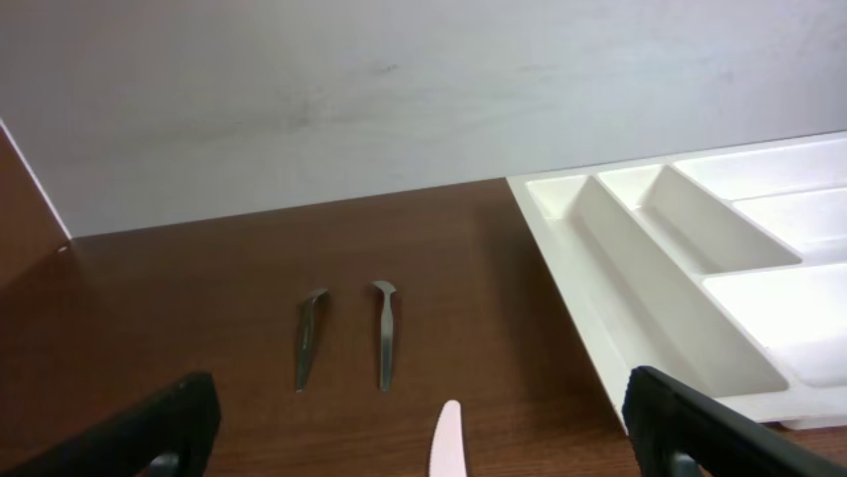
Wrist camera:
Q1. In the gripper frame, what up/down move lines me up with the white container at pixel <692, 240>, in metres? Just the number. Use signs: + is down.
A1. 0.109

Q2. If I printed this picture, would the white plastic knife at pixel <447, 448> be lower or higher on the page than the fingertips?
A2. lower

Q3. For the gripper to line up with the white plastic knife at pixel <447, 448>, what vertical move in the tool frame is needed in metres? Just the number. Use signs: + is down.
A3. 0.162

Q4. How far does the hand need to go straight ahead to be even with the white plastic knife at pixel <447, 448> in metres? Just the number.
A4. 0.112

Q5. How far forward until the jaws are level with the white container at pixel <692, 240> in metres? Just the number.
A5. 0.299

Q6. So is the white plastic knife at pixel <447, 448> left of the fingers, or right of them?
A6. right

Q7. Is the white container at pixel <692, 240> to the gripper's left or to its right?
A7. right

